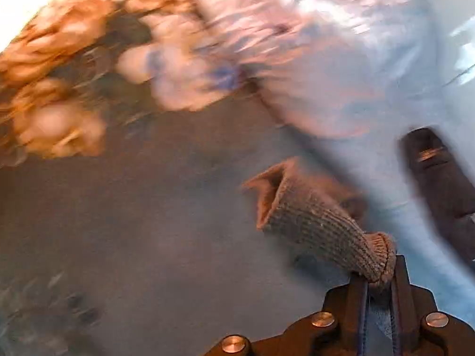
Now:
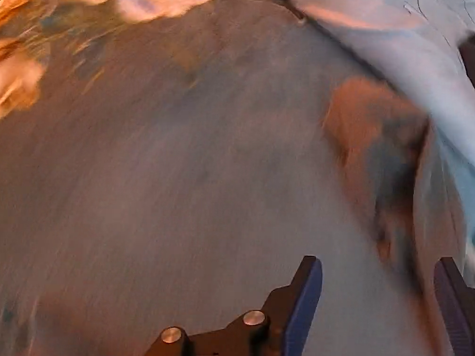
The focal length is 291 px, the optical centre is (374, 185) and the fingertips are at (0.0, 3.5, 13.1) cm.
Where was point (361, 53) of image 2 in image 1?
[324, 156]
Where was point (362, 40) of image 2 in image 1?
[325, 146]
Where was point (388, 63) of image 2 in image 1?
[342, 164]
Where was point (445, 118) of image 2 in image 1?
[382, 203]
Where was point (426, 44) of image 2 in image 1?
[371, 147]
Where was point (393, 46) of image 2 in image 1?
[346, 150]
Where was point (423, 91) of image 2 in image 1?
[366, 185]
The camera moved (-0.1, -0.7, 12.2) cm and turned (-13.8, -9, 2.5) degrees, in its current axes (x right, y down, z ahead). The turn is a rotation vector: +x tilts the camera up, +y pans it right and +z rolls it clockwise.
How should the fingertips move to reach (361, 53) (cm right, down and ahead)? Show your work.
In image 1: (324, 156)
Lens distortion: too large to triangulate
Depth ≈ 28.6 cm
Right of the camera ≈ -1.4 cm
Down from the camera ≈ -14.1 cm
Offset = (right, down, depth) − fingertips = (-1.4, -14.1, 28.6) − (0.0, 3.5, 13.1) = (-1.4, -17.6, 15.5) cm
Between the fingers? no
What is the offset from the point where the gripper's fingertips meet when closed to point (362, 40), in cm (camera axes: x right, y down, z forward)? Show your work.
In image 1: (325, 146)
Lens distortion: too large to triangulate
Depth ≈ 27.5 cm
Right of the camera ≈ -1.2 cm
Down from the camera ≈ -15.0 cm
Offset = (right, down, depth) − fingertips = (-1.2, -15.0, 27.5) − (0.0, 3.5, 13.1) = (-1.2, -18.5, 14.4) cm
Between the fingers? no
